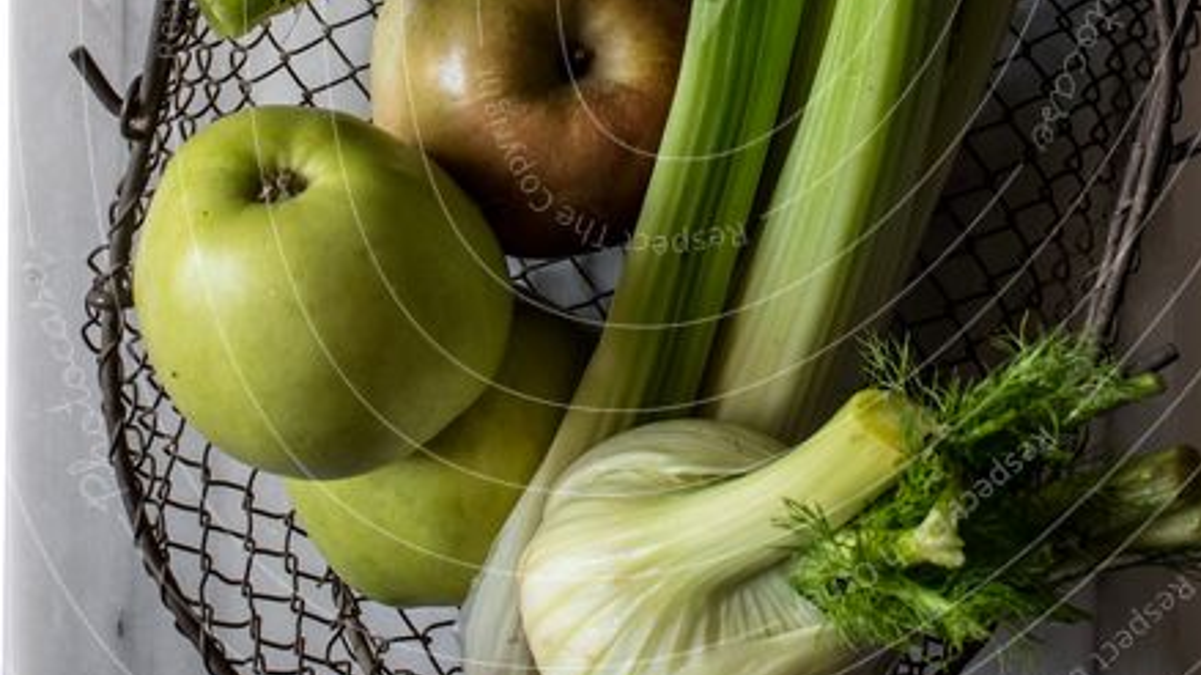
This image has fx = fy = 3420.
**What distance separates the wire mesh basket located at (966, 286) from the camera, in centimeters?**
The wire mesh basket located at (966, 286) has a depth from the camera of 79.8 cm.

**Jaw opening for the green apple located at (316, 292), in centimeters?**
The real width of the green apple located at (316, 292) is roughly 8.0 cm.

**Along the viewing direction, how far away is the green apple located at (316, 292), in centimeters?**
From where the picture was taken, the green apple located at (316, 292) is about 70.5 cm away.

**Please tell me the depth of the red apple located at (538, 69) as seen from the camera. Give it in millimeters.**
From the viewpoint of this photo, the red apple located at (538, 69) is 746 mm away.

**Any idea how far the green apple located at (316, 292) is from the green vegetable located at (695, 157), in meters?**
Going straight from the green apple located at (316, 292) to the green vegetable located at (695, 157) covers 0.090 m.

